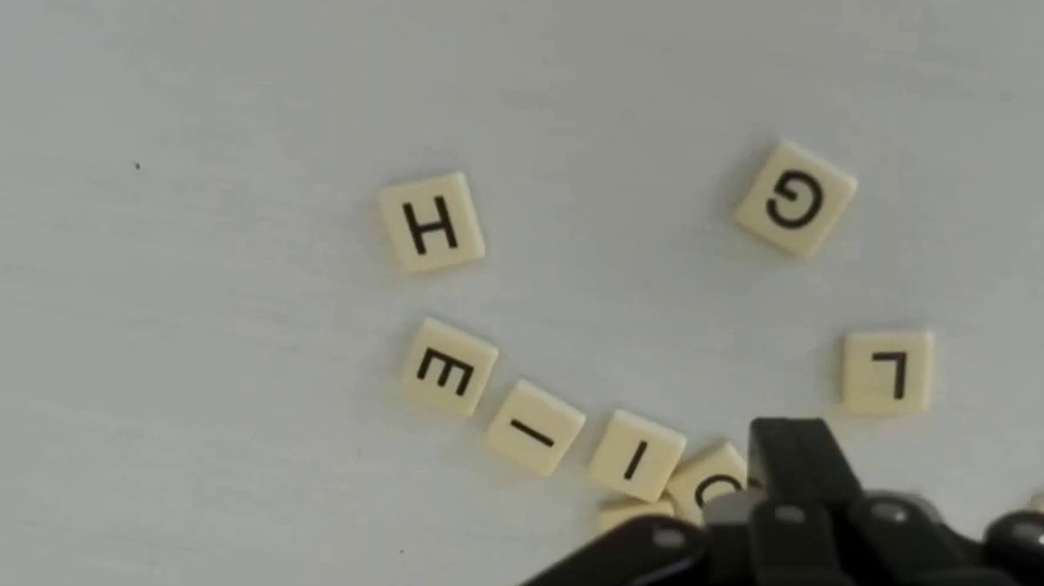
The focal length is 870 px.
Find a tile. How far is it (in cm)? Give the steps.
Location: (799, 195)
Opposite edges: (770, 242), (822, 159)
Apparent size = √((822 - 770)² + (242 - 159)²) = 98 px
Real size ≈ 2.0 cm
Distance from the camera = focal length × real size / apparent size = 870 × 2.0 / 98 = 17.8 cm
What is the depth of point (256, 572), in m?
0.23
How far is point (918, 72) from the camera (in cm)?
17.0
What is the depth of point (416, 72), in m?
0.17
